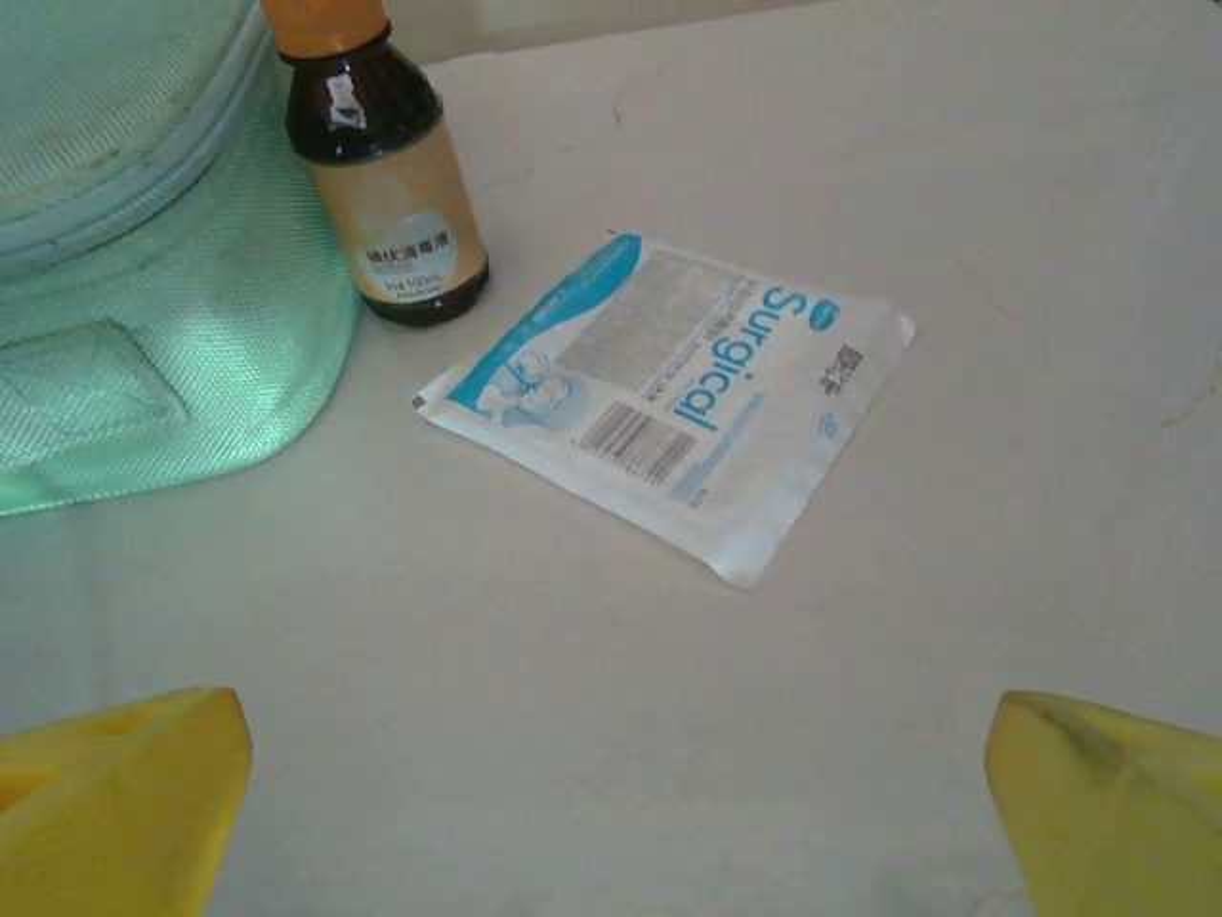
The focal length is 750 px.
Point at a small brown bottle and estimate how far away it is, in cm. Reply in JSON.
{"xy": [382, 182], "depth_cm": 20.4}
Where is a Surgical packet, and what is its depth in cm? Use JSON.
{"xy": [669, 398], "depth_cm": 20.8}
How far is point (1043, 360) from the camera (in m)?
0.20
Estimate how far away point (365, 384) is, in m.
0.23
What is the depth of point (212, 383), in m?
0.19
